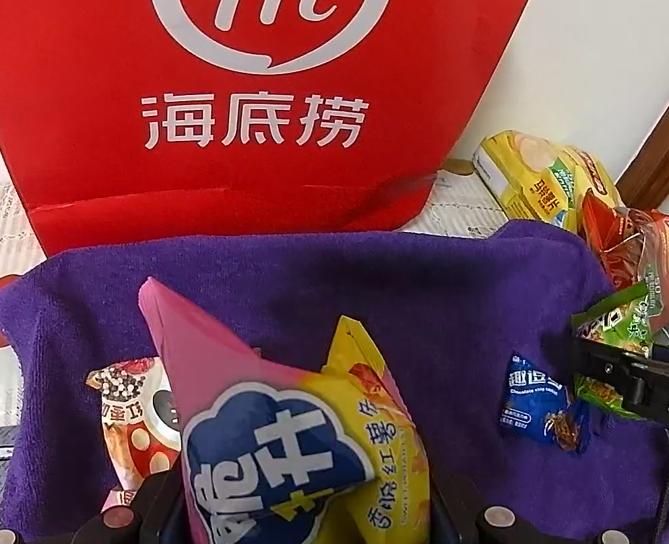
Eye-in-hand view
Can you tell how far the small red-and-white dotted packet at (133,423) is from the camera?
4.6 inches

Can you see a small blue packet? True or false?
true

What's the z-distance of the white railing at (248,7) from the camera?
no white railing visible

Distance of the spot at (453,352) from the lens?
8.5 inches

